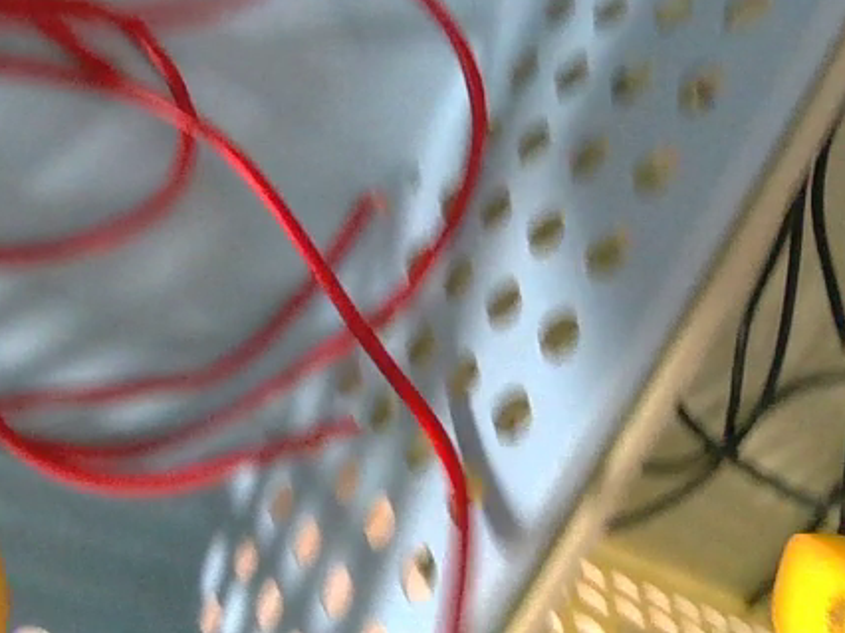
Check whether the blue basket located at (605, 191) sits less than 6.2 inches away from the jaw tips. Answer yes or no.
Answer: yes
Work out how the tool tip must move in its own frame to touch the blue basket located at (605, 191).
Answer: 1.4 inches to the right, then 1.2 inches up, then 2.1 inches forward
